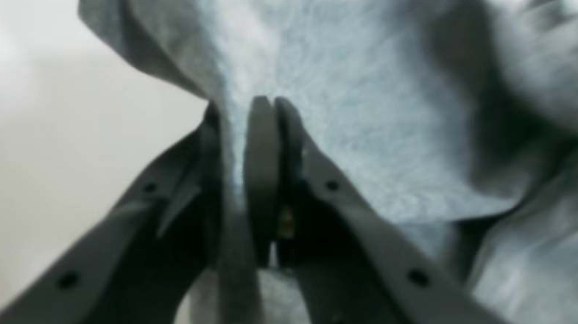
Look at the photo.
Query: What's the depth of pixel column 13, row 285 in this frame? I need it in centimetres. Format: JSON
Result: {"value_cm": 15.5}
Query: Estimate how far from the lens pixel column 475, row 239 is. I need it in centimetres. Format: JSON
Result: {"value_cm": 19.0}
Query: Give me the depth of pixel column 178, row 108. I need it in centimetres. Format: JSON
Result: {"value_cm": 18.3}
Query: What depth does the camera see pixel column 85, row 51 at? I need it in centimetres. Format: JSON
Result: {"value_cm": 17.9}
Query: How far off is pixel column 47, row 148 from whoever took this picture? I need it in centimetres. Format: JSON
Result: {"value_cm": 16.8}
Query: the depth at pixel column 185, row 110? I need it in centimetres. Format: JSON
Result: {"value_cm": 18.4}
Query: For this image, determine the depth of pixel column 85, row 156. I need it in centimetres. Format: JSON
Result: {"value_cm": 17.1}
